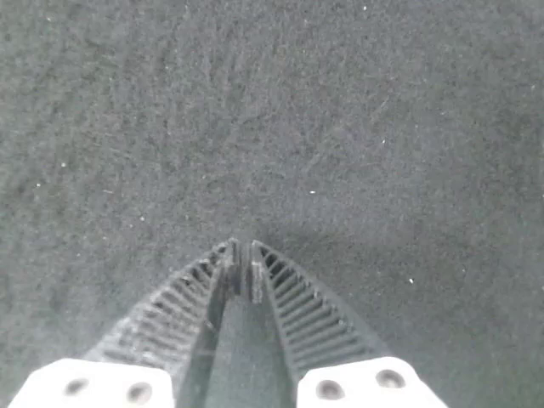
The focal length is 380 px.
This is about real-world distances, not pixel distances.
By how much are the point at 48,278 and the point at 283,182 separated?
8.7 cm

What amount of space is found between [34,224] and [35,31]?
6.9 cm

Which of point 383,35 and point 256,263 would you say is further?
point 383,35

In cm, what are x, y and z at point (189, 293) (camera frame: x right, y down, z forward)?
(-2.1, 2.6, 10.6)

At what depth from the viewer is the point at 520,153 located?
0.466ft

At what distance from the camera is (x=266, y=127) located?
0.453ft

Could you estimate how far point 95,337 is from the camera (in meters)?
0.130

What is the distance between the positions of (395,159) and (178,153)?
0.077 metres

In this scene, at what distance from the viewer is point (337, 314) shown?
9.8 centimetres

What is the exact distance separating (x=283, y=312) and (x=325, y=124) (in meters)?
0.070

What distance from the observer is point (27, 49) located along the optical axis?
0.137m

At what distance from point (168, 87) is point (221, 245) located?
5.9 cm

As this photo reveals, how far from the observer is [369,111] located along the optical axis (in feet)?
0.459

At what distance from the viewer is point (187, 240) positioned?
0.135m

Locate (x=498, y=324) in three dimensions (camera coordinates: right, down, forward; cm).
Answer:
(8.1, 4.4, 13.6)

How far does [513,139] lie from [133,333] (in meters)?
0.143

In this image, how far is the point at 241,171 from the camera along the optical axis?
137mm

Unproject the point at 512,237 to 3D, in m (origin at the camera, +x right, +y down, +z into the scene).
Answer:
(0.088, 0.014, 0.138)

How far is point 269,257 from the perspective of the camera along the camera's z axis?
0.407ft
